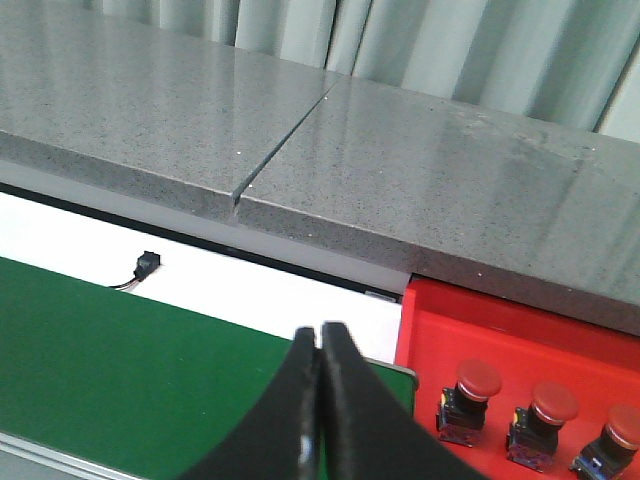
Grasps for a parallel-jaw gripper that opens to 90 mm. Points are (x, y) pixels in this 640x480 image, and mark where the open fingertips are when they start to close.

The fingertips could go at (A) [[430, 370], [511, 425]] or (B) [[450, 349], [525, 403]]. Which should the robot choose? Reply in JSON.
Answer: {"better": "A", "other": "misses"}

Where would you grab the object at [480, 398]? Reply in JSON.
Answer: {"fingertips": [[429, 385], [509, 410]]}

